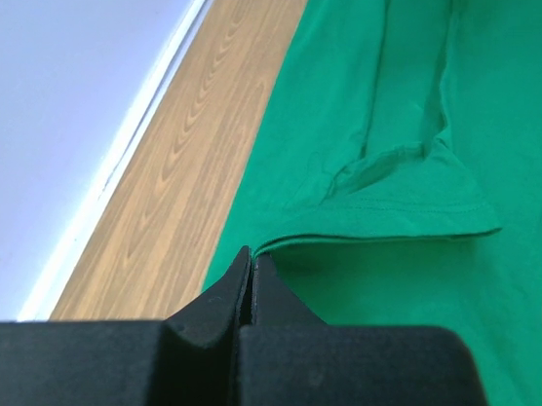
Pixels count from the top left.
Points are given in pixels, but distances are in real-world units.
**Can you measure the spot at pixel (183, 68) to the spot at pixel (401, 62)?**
Approximately 27.8 centimetres.

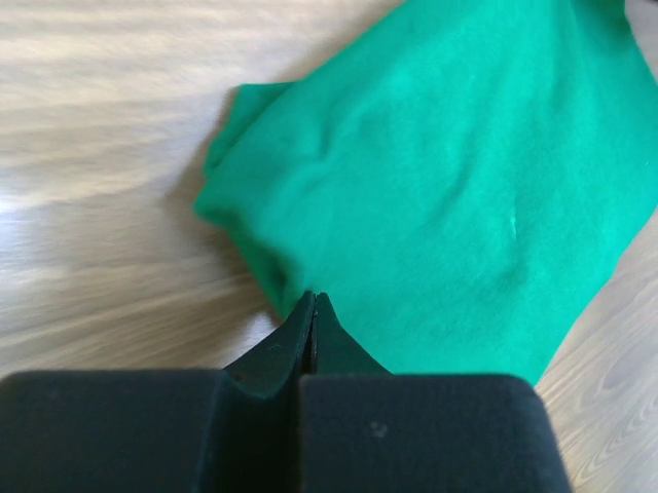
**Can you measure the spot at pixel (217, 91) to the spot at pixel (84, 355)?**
Approximately 9.7 centimetres.

